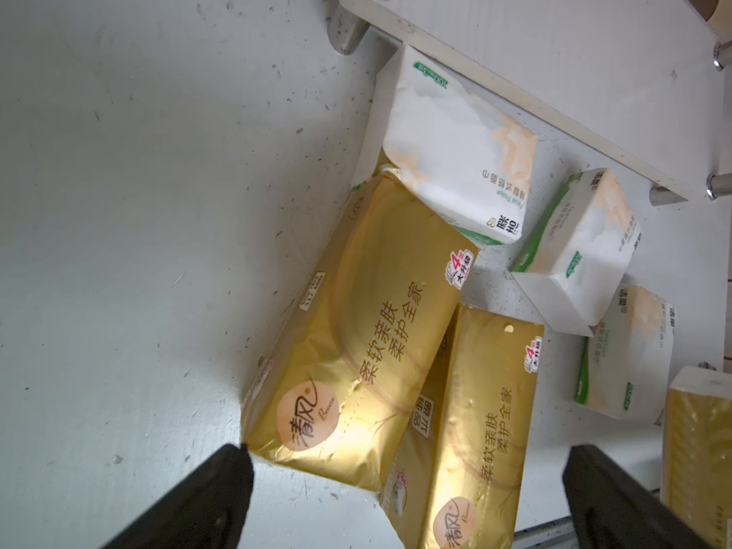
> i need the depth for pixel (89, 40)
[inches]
I'd estimate 8.0 in.
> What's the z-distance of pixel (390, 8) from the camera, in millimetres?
It's 198 mm away.
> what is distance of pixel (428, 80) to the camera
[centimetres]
I'd say 21.7 cm.
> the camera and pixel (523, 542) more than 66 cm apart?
No
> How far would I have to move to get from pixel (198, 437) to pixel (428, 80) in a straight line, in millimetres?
They're about 258 mm apart.
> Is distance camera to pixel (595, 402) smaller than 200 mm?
No
